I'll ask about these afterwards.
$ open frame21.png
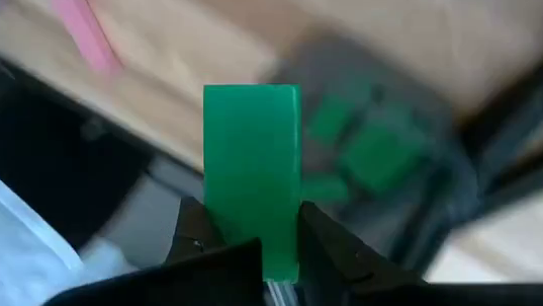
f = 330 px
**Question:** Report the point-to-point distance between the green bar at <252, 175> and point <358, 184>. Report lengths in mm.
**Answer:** About 226 mm

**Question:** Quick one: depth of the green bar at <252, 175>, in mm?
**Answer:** About 98 mm

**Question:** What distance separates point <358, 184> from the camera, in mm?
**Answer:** About 306 mm

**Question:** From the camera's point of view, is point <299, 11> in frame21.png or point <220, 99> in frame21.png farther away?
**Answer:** Point <299, 11> in frame21.png

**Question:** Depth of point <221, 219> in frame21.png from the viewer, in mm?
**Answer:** About 98 mm

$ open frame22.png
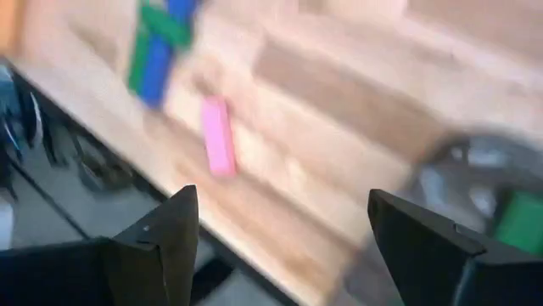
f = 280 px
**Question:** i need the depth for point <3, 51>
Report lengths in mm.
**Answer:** About 441 mm

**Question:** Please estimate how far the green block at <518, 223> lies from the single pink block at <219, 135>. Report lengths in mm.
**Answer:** About 259 mm

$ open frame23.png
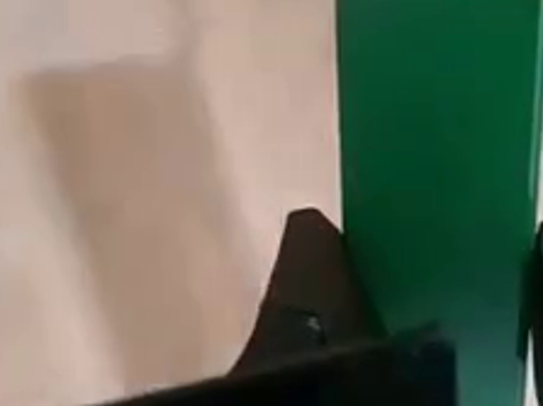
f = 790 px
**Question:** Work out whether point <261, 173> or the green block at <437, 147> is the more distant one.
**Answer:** Point <261, 173>

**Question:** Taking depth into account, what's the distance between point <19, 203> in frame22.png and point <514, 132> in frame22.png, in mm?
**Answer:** About 3340 mm

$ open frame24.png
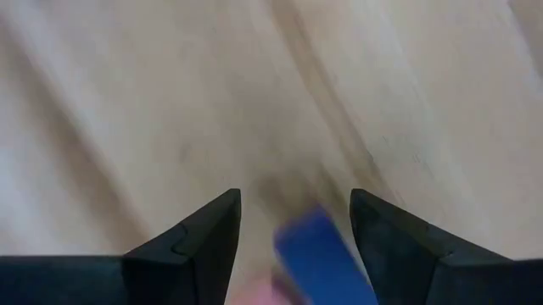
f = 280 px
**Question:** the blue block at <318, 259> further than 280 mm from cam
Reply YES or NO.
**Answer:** NO

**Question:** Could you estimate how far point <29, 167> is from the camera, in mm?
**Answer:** About 111 mm

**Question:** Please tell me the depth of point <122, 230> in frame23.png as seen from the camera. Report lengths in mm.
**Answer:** About 199 mm

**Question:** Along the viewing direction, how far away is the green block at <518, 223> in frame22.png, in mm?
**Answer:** About 196 mm

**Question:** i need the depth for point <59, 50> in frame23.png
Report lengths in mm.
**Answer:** About 185 mm

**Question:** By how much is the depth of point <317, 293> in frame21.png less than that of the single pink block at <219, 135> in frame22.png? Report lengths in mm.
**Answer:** 204 mm

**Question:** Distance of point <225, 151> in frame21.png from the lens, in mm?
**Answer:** About 97 mm

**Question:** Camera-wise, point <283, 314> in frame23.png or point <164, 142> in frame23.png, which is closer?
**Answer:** Point <283, 314> in frame23.png

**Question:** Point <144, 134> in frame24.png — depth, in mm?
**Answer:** About 113 mm

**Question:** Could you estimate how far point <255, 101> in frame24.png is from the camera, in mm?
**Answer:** About 115 mm

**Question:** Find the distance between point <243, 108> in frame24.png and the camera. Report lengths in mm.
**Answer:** About 115 mm

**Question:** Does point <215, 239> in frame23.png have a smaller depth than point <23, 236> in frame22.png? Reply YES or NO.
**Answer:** YES

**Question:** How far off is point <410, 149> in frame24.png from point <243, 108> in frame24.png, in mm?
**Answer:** About 76 mm

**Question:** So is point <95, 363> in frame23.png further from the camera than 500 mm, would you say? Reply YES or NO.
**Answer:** NO

